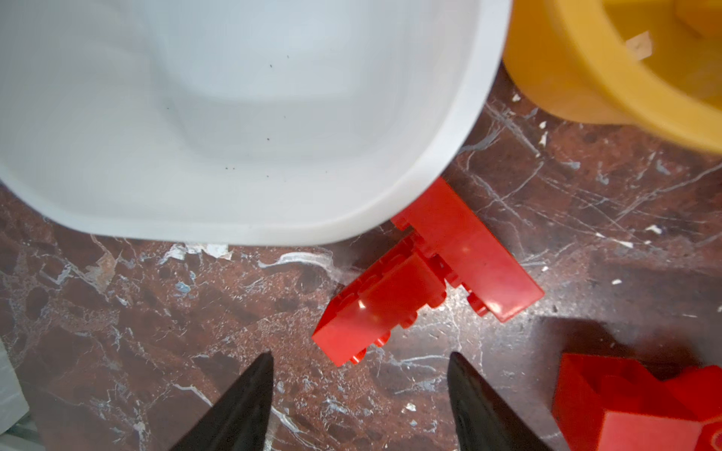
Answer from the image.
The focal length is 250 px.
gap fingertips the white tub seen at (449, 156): 8 centimetres.
